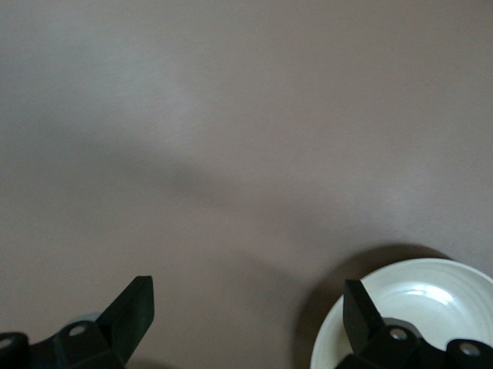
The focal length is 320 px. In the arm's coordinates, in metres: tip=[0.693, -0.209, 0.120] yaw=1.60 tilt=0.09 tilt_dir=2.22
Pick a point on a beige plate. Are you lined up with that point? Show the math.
Beige plate: pixel (455, 301)
Where the gripper would land: (248, 236)
Error right in the image ≈ 0.189 m
Error up in the image ≈ -0.066 m
Image right, in the arm's axes = (cos(yaw), sin(yaw)) = (cos(1.60), sin(1.60)) = (-0.029, 1.000)
Image up, in the arm's axes = (-sin(yaw), cos(yaw)) = (-1.000, -0.029)
Move = error right * image right + error up * image up = 0.189 * (-0.029, 1.000) + (-0.066) * (-1.000, -0.029) = (0.061, 0.191) m
Goal = tip + move = (0.693, -0.209) + (0.061, 0.191) = (0.754, -0.018) m
Length of the move = sqrt(0.061^2 + 0.191^2) = 0.201 m
Lined up (within 0.02 m)? 0.201 >= 0.02, so no
